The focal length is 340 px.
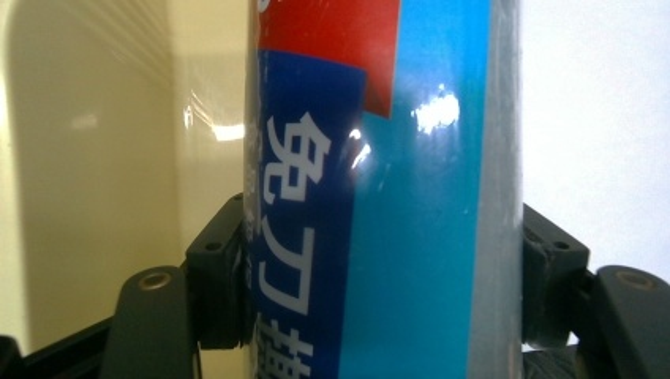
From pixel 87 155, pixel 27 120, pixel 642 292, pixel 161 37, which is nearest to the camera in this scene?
pixel 642 292

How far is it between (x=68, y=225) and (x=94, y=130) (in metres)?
0.04

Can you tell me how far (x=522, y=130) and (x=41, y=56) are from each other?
0.34m

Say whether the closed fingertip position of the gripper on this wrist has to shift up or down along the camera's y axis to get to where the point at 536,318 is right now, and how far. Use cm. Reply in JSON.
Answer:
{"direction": "down", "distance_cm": 2.0}

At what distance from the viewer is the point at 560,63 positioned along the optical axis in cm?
31.6

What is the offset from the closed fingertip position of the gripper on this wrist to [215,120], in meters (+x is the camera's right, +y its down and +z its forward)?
(-0.099, -0.059, 0.143)

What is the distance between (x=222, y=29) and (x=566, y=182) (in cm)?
33.2

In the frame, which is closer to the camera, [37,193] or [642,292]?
[642,292]

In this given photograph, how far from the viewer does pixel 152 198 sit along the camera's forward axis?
214 mm

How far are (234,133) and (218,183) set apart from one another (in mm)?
40

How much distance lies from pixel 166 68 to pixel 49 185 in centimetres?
14.8

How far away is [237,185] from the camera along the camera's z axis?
10.34 inches

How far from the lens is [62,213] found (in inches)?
5.15

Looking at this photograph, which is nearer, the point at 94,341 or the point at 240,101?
the point at 94,341

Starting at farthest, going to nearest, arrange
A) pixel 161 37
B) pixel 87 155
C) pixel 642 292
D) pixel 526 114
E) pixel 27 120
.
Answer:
pixel 526 114 → pixel 161 37 → pixel 87 155 → pixel 27 120 → pixel 642 292

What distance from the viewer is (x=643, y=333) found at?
0.173ft

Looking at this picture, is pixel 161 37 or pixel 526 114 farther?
pixel 526 114

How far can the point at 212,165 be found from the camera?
258 mm

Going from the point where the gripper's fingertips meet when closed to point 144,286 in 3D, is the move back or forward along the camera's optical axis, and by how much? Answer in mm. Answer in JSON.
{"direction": "back", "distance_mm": 47}

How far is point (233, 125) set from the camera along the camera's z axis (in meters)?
0.26

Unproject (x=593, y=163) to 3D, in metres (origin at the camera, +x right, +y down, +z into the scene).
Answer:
(0.249, -0.026, 0.329)

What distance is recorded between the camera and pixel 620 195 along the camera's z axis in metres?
0.34

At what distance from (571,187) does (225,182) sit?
31.6 cm

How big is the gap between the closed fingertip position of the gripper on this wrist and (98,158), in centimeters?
12.8

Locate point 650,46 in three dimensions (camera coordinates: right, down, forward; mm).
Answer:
(309, -141, 335)

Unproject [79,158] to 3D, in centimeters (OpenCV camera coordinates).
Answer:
(-10.7, -1.3, 14.2)

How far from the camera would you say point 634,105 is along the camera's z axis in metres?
0.33
